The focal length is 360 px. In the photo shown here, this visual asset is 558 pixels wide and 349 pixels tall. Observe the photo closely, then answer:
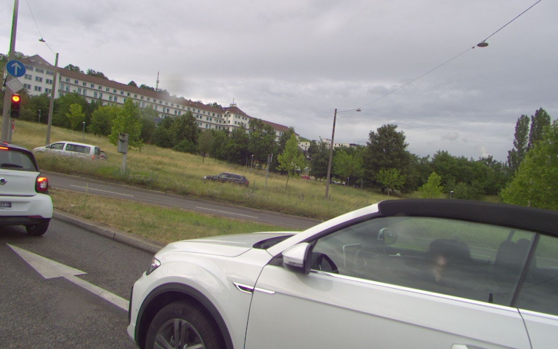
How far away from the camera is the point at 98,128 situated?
246 feet

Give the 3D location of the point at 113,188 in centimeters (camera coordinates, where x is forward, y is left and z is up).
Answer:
(1978, 896, -73)

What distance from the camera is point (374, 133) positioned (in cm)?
7755

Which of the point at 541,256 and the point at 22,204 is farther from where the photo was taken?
the point at 22,204

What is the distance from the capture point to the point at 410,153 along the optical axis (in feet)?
252

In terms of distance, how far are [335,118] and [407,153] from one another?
3920cm

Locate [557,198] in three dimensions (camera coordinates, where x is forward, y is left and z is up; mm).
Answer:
(26450, -20543, -1701)

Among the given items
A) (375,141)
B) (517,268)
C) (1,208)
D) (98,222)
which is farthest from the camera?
(375,141)

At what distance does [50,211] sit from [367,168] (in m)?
77.0

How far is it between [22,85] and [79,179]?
333 inches

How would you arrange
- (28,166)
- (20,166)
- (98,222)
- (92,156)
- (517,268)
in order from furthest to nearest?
(92,156) > (98,222) > (20,166) > (28,166) > (517,268)

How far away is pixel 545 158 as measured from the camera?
26513mm

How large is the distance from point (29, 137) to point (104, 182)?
3669cm

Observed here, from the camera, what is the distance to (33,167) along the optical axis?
19.9 feet

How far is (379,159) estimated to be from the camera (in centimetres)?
7522

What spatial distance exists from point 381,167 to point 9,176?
243 feet

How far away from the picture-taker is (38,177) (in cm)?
605

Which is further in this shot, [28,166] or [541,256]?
[28,166]

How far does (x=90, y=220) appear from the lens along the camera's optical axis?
26.1 feet

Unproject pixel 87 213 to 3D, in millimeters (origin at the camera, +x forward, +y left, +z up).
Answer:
(8955, 4711, -912)

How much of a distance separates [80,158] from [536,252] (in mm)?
27272

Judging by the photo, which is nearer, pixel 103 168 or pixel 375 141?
pixel 103 168

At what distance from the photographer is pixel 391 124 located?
77.5m
